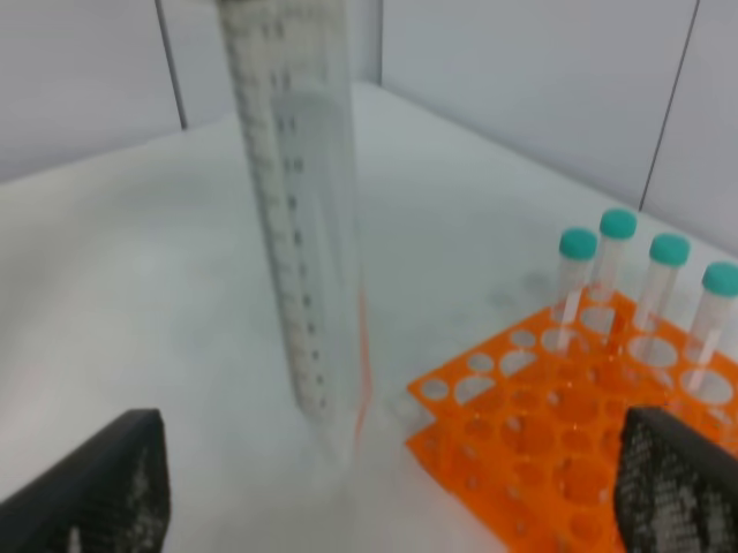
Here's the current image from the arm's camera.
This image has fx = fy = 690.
**How far sideways must you move the gripper to be aligned with the test tube seen at (670, 248) (cm)?**
17.2 centimetres right.

**Checking alignment with the teal cap seen at (578, 244): does the arm go left or right?**
Right.

**If the hand keeps moving straight where it points, how far until the fingertips are level with the test tube seen at (670, 248) (cm)?**
28.2 centimetres.

**How far is the teal cap seen at (578, 244) from me, looking through this camera (cm)?**
41.2 centimetres.

